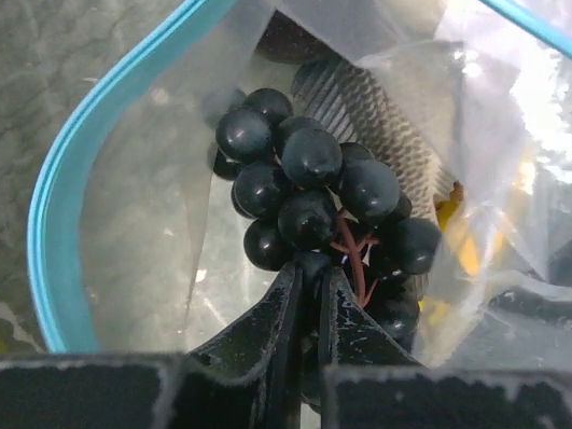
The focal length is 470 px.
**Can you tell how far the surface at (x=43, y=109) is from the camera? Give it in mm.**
223 mm

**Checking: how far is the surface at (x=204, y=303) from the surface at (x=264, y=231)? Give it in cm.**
12.4 cm

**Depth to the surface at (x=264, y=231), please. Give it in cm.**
15.4 cm

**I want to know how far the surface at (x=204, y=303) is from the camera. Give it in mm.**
264 mm

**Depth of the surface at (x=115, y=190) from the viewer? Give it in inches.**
9.4 in

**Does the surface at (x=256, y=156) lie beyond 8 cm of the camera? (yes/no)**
Yes

